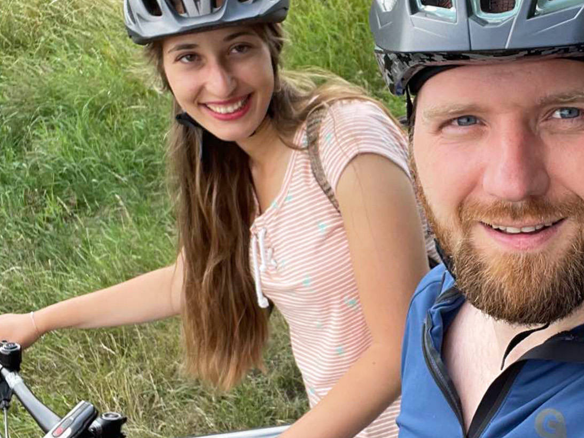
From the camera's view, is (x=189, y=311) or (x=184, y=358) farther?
(x=184, y=358)

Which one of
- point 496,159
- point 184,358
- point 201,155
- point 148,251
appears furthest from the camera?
point 148,251

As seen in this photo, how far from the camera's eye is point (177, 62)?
2525 mm

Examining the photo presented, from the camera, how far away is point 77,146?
681 cm

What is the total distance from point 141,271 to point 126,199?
1.21 metres

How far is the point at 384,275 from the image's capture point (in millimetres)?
2034

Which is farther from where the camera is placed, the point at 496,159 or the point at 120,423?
the point at 120,423

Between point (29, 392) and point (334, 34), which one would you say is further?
point (334, 34)

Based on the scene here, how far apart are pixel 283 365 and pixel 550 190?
9.86ft

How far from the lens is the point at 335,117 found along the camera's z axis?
2.17 meters

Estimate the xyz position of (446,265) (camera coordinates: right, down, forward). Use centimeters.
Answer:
(23, 7, 151)

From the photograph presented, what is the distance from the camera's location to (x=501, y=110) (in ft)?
4.44

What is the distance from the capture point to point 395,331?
2036 millimetres

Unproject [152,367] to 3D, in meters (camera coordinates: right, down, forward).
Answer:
(-0.58, 0.62, 4.40)

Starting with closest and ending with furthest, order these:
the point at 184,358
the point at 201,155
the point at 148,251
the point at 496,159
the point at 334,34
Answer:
1. the point at 496,159
2. the point at 201,155
3. the point at 184,358
4. the point at 148,251
5. the point at 334,34

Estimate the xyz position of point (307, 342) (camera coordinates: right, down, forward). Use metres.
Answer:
(0.04, 0.29, 2.37)

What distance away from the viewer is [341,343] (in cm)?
227

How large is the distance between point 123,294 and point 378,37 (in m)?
1.28

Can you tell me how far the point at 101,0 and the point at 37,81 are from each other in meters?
0.97

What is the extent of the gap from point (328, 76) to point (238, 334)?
2.53 ft

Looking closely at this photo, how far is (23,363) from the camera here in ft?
15.0

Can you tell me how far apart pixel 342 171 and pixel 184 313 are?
70 centimetres

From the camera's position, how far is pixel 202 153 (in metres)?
2.47
